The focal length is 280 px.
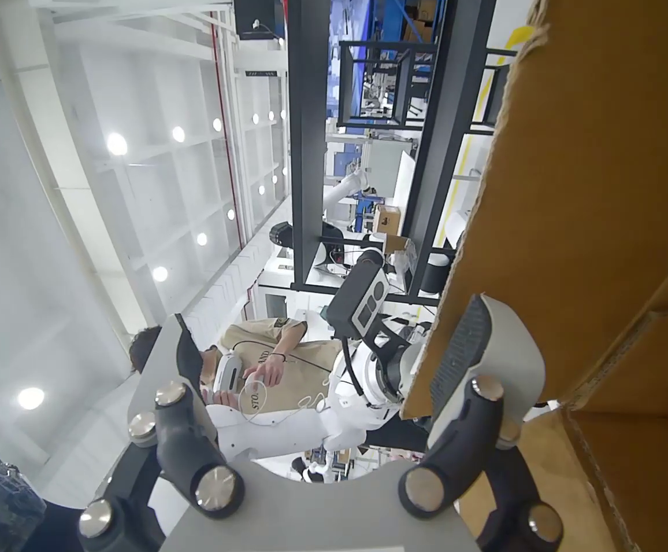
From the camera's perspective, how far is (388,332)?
0.296 metres

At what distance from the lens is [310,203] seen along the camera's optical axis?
0.777 metres

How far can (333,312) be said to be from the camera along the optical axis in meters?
0.251

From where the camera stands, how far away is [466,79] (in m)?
0.498

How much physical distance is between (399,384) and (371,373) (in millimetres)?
51

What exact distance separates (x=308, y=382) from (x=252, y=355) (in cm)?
21.8

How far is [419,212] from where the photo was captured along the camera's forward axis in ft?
2.622

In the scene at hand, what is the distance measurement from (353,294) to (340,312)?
0.068 feet

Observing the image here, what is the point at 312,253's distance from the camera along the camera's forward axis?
903 millimetres

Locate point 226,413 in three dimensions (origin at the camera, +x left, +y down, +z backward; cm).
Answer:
(20.9, 26.9, -52.7)

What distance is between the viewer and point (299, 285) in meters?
0.793

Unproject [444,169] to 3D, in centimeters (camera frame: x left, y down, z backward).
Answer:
(-23.0, -21.8, -58.5)

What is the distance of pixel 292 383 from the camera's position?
32.66 inches

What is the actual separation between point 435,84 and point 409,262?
48.3 centimetres

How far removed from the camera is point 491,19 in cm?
44.9

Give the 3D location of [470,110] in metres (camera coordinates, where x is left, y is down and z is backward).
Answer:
(-0.258, -0.312, -0.523)
